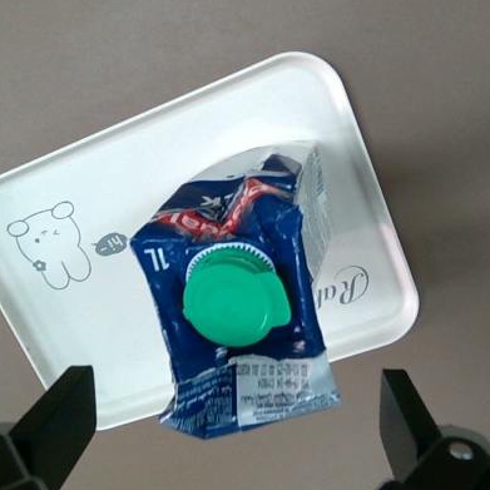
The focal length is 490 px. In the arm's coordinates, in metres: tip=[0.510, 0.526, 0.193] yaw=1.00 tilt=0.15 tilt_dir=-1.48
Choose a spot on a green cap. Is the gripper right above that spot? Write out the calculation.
Green cap: at (236, 300)
Spot straight below the gripper: (243, 379)
Gap right in the picture ≈ -0.001 m
Gap up in the picture ≈ 0.031 m
Picture right, in the arm's axes = (cos(yaw), sin(yaw)) = (cos(1.00), sin(1.00)) = (0.540, 0.841)
Picture up, in the arm's axes = (-sin(yaw), cos(yaw)) = (-0.841, 0.540)
Move = gap right × picture right + gap up × picture up = -0.001 × (0.540, 0.841) + 0.031 × (-0.841, 0.540) = (-0.027, 0.016) m
Goal = tip + move = (0.510, 0.526) + (-0.027, 0.016) = (0.483, 0.542) m
Distance to move = √((-0.027)² + 0.016²) = 0.031 m
Lined up (within 0.02 m)? 0.031 ≥ 0.02, so no
